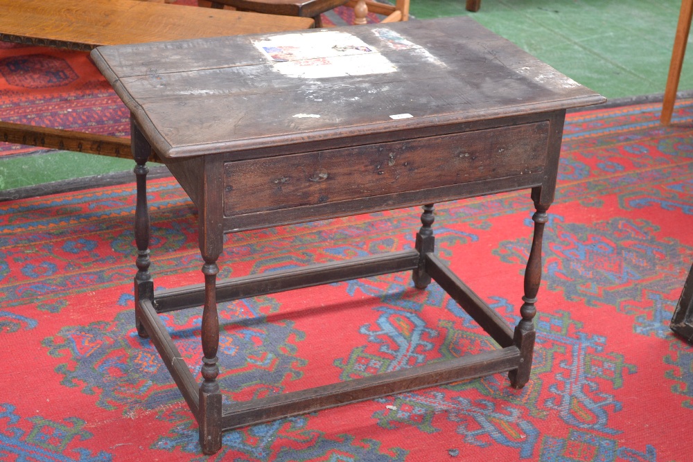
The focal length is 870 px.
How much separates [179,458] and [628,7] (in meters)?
6.07

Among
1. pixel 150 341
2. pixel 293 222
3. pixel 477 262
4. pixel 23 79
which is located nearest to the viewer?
pixel 293 222

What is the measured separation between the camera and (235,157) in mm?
2137

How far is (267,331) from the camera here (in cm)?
311

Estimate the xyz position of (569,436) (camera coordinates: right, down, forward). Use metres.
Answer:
(0.68, 0.62, 2.65)

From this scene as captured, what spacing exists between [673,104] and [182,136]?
3.77m

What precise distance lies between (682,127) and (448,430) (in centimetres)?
306

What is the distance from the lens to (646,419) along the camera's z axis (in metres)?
2.73

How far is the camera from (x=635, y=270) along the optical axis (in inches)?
140

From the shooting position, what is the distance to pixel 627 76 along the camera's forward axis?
564cm

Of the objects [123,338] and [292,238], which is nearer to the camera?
[123,338]

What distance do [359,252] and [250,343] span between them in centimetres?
75

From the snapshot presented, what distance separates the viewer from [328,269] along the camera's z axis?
3168 millimetres

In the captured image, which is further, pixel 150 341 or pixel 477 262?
pixel 477 262

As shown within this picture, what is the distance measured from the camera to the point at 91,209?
12.6 feet

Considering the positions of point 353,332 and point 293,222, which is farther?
point 353,332

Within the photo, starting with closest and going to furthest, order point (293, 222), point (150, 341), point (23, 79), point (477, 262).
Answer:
point (293, 222), point (150, 341), point (477, 262), point (23, 79)

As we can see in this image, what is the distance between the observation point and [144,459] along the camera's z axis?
8.13 feet

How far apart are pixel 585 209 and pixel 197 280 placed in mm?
1833

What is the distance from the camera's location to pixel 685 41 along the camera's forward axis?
488 cm

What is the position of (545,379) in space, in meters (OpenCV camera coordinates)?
(0.67, 0.50, 2.91)

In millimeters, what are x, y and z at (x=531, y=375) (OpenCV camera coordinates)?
(625, 486, 2941)

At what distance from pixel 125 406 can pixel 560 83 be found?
1.63 meters
